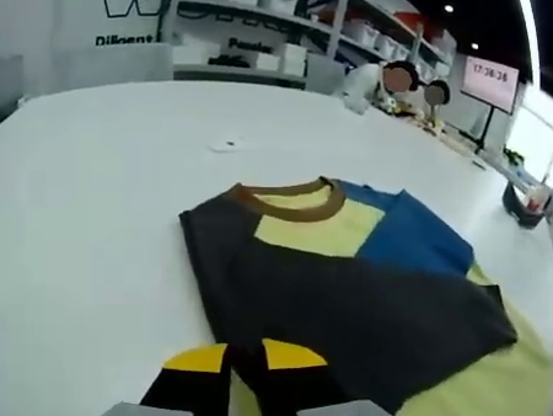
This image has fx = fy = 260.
In this image, the depth of point (53, 240) is roughly 15.6 cm.
Taking depth into account, point (97, 404) and point (364, 69) are 193.1 cm apart.
In the real scene, point (112, 32) and point (300, 332) are separated by 255.7 cm, point to point.
In terms of distance to the camera, between point (125, 203) and point (300, 332) the larger belongs to point (125, 203).
